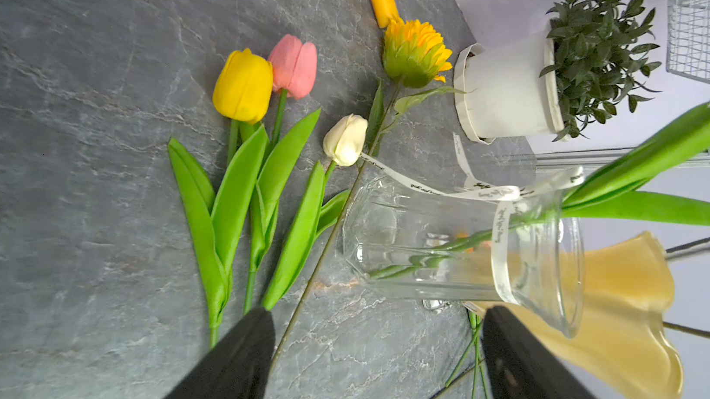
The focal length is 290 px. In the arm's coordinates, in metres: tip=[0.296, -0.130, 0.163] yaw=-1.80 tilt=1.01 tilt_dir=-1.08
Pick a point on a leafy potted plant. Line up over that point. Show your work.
Leafy potted plant: at (550, 83)
Going straight down, the gripper lands at: (206, 261)
Error right in the picture ≈ 0.340 m
Error up in the picture ≈ 0.167 m
Picture right, in the arm's axes = (cos(yaw), sin(yaw)) = (cos(-1.80), sin(-1.80)) = (-0.227, -0.974)
Picture up, in the arm's axes = (-sin(yaw), cos(yaw)) = (0.974, -0.227)
Move = error right × picture right + error up × picture up = 0.340 × (-0.227, -0.974) + 0.167 × (0.974, -0.227) = (0.085, -0.369) m
Target = tip + move = (0.296, -0.130) + (0.085, -0.369) = (0.381, -0.499) m
Length of the move = √(0.085² + (-0.369)²) = 0.379 m
Already lined up (within 0.02 m)? 0.379 ≥ 0.02, so no
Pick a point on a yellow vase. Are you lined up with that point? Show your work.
Yellow vase: at (620, 347)
Going straight down, the gripper lands at: (206, 261)
Error right in the picture ≈ 0.237 m
Error up in the picture ≈ -0.076 m
Picture right, in the arm's axes = (cos(yaw), sin(yaw)) = (cos(-1.80), sin(-1.80)) = (-0.227, -0.974)
Picture up, in the arm's axes = (-sin(yaw), cos(yaw)) = (0.974, -0.227)
Move = error right × picture right + error up × picture up = 0.237 × (-0.227, -0.974) + (-0.076) × (0.974, -0.227) = (-0.128, -0.214) m
Target = tip + move = (0.296, -0.130) + (-0.128, -0.214) = (0.168, -0.344) m
Length of the move = √((-0.128)² + (-0.214)²) = 0.249 m
Lined up (within 0.02 m)? 0.249 ≥ 0.02, so no
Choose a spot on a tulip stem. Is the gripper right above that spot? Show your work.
Tulip stem: at (281, 103)
Going straight down, the gripper lands at: (206, 261)
Error right in the picture ≈ 0.045 m
Error up in the picture ≈ 0.104 m
Picture right, in the arm's axes = (cos(yaw), sin(yaw)) = (cos(-1.80), sin(-1.80)) = (-0.227, -0.974)
Picture up, in the arm's axes = (-sin(yaw), cos(yaw)) = (0.974, -0.227)
Move = error right × picture right + error up × picture up = 0.045 × (-0.227, -0.974) + 0.104 × (0.974, -0.227) = (0.091, -0.067) m
Target = tip + move = (0.296, -0.130) + (0.091, -0.067) = (0.387, -0.197) m
Length of the move = √(0.091² + (-0.067)²) = 0.113 m
Lined up (within 0.02 m)? 0.113 ≥ 0.02, so no
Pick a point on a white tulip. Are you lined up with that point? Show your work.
White tulip: at (345, 137)
Going straight down, the gripper lands at: (206, 261)
Error right in the picture ≈ 0.097 m
Error up in the picture ≈ 0.083 m
Picture right, in the arm's axes = (cos(yaw), sin(yaw)) = (cos(-1.80), sin(-1.80)) = (-0.227, -0.974)
Picture up, in the arm's axes = (-sin(yaw), cos(yaw)) = (0.974, -0.227)
Move = error right × picture right + error up × picture up = 0.097 × (-0.227, -0.974) + 0.083 × (0.974, -0.227) = (0.059, -0.113) m
Target = tip + move = (0.296, -0.130) + (0.059, -0.113) = (0.355, -0.243) m
Length of the move = √(0.059² + (-0.113)²) = 0.127 m
Lined up (within 0.02 m)? 0.127 ≥ 0.02, so no
